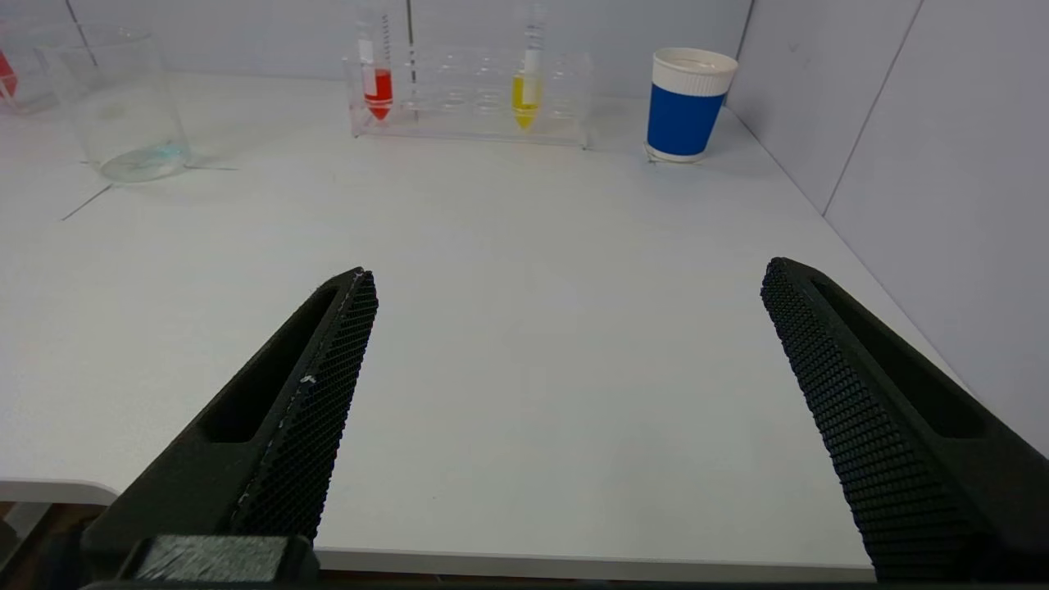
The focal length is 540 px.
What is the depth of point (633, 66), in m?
0.656
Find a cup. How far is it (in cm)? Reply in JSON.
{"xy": [693, 72], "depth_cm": 46.1}
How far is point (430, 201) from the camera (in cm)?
43.6
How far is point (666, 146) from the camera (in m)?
0.515
